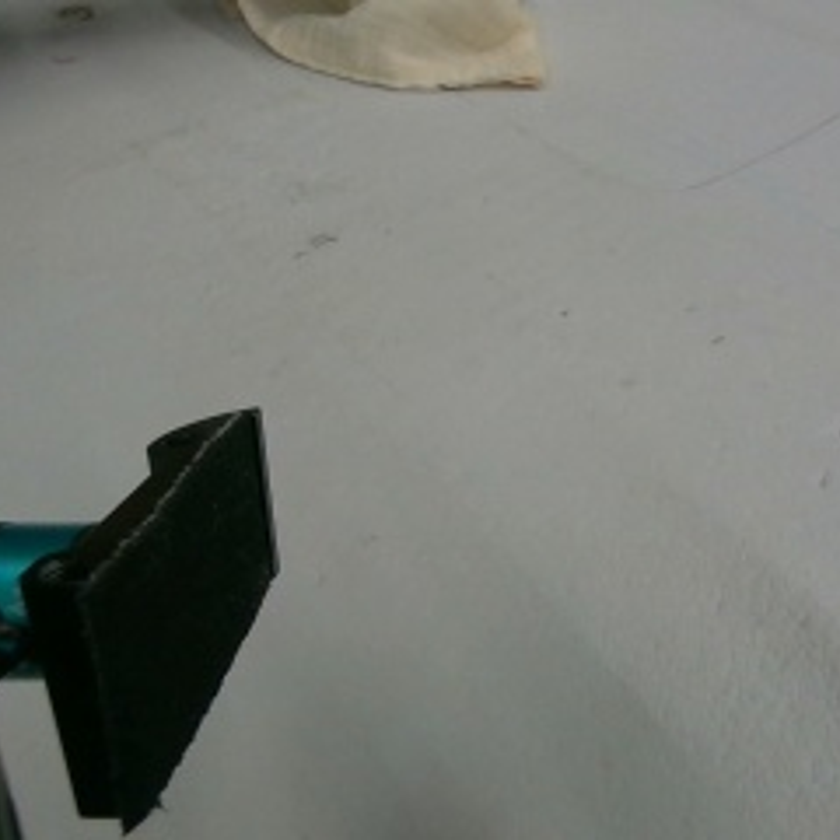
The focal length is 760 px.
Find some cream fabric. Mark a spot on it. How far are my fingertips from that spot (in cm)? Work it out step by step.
Where the fingertips would meet: at (556, 463), depth ~ 11.2 cm
Cream fabric: at (379, 43), depth ~ 32.7 cm
Forward = object depth - fingertip depth = 32.7 - 11.2 = 21.5 cm
Right of the fingertips ~ -5.9 cm
Down from the fingertips ~ -16.9 cm
Distance = sqrt(forward**2 + right**2 + down**2) = sqrt(21.5**2 + (-5.9)**2 + (-16.9)**2) = 28.0 cm
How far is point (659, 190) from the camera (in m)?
0.268
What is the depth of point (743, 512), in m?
0.174
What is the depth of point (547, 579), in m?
0.161
